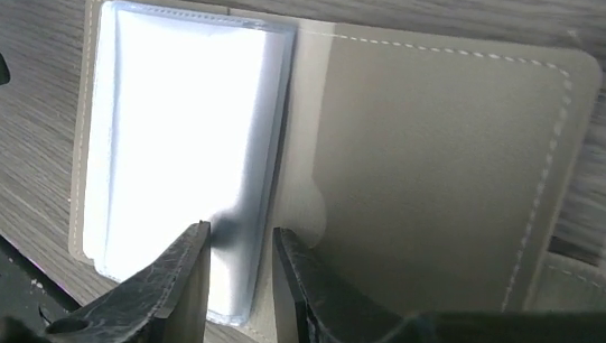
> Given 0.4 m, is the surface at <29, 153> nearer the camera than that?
Yes
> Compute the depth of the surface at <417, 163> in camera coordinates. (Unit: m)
0.131 m
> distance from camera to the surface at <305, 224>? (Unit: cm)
15.0 cm
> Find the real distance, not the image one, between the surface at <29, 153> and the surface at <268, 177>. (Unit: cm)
14.6 cm
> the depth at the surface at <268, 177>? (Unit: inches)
5.8 in
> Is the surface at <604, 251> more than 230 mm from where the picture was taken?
No
